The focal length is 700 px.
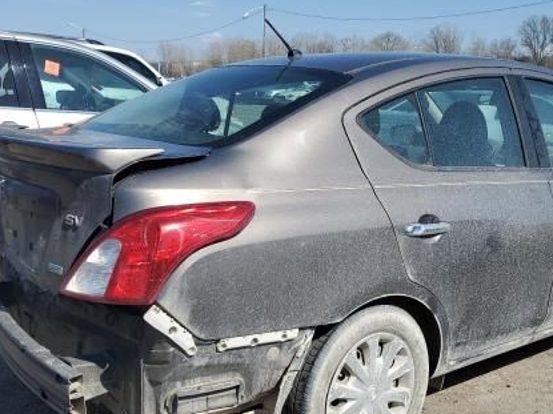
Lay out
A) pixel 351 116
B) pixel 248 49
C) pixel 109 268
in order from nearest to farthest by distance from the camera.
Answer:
pixel 109 268 → pixel 351 116 → pixel 248 49

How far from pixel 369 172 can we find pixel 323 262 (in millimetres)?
452

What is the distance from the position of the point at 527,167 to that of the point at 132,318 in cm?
209

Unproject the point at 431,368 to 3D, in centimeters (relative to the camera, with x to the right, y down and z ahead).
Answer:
(69, 72, 306)

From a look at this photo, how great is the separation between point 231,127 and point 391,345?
1.08 metres

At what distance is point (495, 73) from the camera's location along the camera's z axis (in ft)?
11.2

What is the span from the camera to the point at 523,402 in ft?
11.5

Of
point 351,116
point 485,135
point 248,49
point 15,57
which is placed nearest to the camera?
point 351,116

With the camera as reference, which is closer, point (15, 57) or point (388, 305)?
point (388, 305)

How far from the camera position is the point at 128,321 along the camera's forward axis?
226 cm

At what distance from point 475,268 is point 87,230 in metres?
1.63

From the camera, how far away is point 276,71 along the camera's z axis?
330 centimetres

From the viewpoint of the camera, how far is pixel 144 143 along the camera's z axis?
281 cm

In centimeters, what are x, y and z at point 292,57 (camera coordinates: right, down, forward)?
(8, -75, 354)

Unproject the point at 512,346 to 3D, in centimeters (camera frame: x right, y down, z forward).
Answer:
(116, 69, 337)

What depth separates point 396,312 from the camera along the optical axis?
2771 mm

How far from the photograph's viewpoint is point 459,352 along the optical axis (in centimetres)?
309

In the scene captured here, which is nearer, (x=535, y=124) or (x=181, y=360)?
(x=181, y=360)

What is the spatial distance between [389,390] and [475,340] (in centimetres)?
56

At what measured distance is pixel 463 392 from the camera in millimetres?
3630

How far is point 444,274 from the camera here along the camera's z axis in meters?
2.88

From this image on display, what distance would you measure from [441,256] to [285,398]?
88 centimetres
